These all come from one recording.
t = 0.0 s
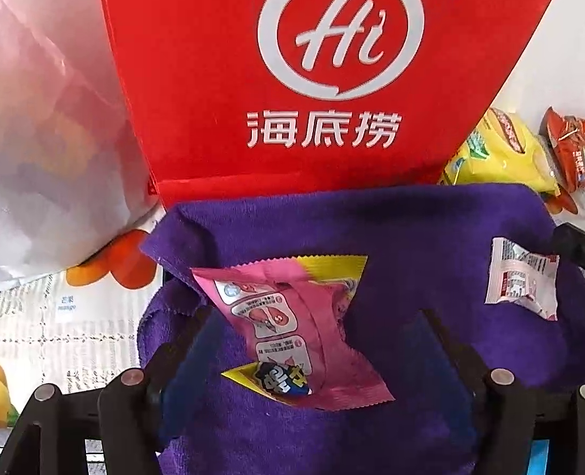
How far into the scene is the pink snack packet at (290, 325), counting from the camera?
14.8 centimeters.
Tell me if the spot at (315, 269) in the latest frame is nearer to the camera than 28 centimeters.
Yes.
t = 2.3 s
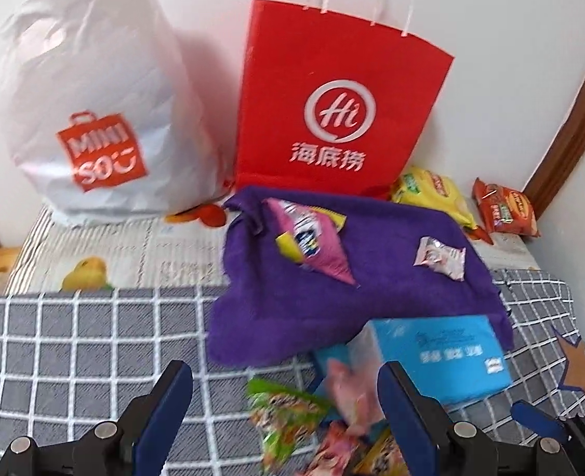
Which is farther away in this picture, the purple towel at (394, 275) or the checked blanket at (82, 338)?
The purple towel.
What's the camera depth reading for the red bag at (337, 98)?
34.5 centimeters.
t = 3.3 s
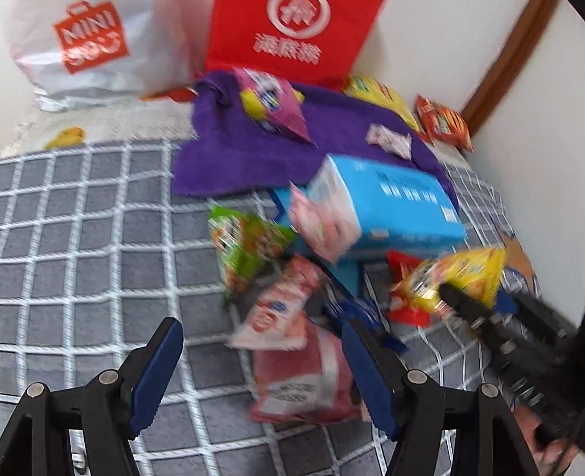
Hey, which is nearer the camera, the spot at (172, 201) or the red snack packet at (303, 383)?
The red snack packet at (303, 383).
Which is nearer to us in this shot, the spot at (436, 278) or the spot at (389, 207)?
The spot at (436, 278).
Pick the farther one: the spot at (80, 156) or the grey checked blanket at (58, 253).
The spot at (80, 156).
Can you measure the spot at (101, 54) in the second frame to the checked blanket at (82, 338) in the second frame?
25.7 centimeters.
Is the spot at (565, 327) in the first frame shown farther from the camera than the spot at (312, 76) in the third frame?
No.
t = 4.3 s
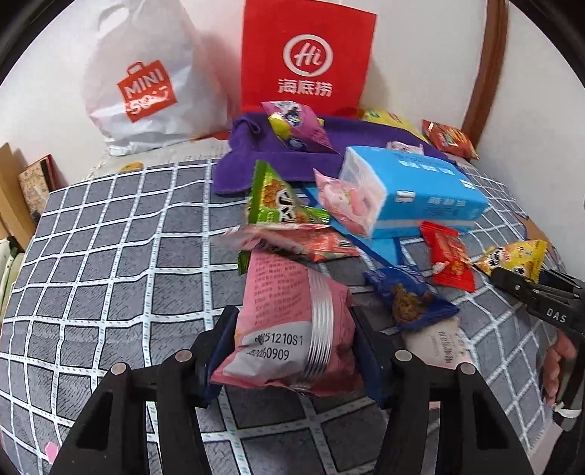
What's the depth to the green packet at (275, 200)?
14.5 centimeters.
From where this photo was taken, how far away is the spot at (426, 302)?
13.1 centimeters.
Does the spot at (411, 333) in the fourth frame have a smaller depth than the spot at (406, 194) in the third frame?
Yes.
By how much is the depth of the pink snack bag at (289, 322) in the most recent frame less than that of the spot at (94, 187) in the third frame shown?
11.9 centimeters.
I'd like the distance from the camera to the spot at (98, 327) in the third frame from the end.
25.2 centimeters.
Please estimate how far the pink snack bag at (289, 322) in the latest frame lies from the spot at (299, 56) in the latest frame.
41.2 centimeters.
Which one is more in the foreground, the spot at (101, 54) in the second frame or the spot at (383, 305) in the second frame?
The spot at (101, 54) in the second frame.
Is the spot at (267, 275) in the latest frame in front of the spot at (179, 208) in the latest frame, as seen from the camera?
Yes.
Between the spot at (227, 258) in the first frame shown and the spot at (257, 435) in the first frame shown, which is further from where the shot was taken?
The spot at (227, 258) in the first frame shown.
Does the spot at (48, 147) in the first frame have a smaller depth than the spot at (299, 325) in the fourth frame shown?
No.
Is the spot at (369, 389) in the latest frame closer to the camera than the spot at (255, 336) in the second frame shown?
Yes.
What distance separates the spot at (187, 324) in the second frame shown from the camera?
27.9 centimeters.
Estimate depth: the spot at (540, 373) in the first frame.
19.2 centimeters.
